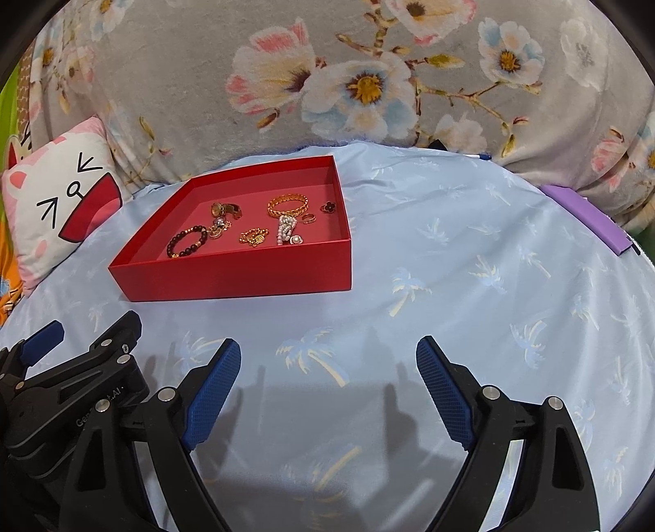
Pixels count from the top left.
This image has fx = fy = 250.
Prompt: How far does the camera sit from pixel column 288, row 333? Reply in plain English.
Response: The camera sees pixel column 288, row 333 at a depth of 18.1 cm.

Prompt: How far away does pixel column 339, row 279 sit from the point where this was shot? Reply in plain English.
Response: The depth of pixel column 339, row 279 is 20.1 cm.

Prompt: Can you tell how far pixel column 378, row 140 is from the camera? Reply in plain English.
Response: From where the picture was taken, pixel column 378, row 140 is about 45.9 cm away.

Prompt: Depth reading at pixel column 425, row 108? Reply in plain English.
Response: Pixel column 425, row 108 has a depth from the camera of 39.1 cm.

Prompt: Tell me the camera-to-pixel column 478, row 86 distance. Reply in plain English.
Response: The distance between the lens and pixel column 478, row 86 is 32.2 cm.

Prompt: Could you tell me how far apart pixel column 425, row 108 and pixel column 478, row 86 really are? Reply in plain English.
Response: Between pixel column 425, row 108 and pixel column 478, row 86, the distance is 12.9 cm.

